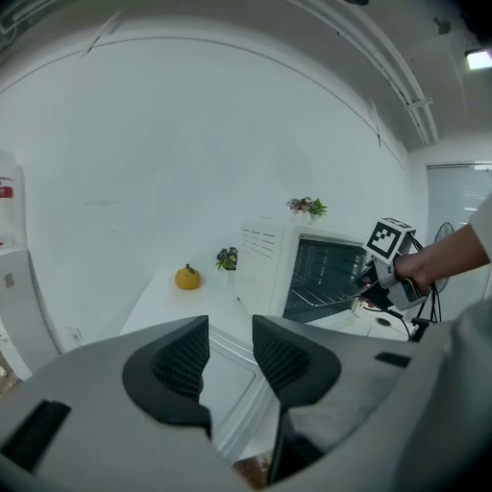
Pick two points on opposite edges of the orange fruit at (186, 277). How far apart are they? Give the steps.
Actual size ≈ 9.4 cm
Edge pixels: (175, 277), (200, 277)
Size in the image = 200 − 175 = 25 px
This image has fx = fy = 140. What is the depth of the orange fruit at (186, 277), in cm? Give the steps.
Depth = focal length × actual size / size in the image = 140 × 9.4 / 25 = 52.6 cm
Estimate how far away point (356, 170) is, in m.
0.844
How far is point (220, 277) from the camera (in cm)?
63.2
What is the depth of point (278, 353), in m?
0.068
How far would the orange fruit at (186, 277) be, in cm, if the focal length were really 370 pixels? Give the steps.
Depth = focal length × actual size / size in the image = 370 × 9.4 / 25 = 139.1 cm
